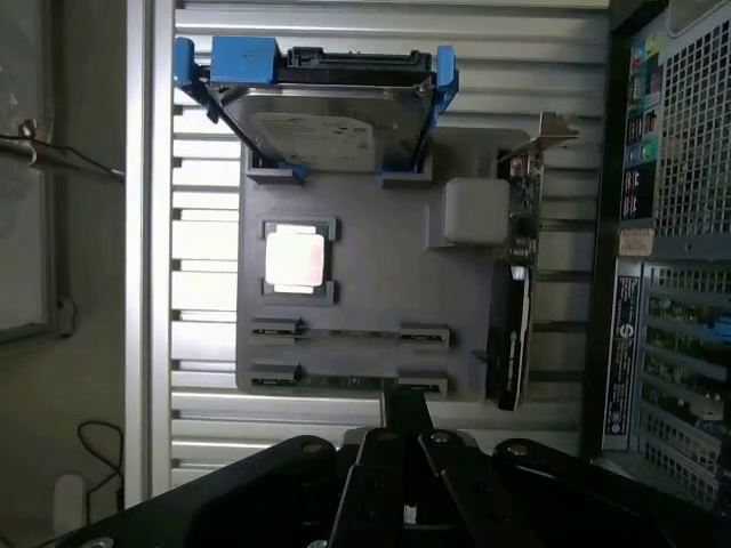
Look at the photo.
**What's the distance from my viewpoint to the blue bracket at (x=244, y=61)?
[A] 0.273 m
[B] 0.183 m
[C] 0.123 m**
B

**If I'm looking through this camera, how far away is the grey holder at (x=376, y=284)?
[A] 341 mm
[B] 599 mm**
A

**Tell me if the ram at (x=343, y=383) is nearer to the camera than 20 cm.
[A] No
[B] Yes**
A

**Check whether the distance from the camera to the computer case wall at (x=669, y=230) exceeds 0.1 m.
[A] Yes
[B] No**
A

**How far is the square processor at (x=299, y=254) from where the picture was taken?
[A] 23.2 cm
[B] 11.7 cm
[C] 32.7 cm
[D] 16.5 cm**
C

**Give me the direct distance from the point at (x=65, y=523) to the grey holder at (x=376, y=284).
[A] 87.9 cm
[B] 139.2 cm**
B

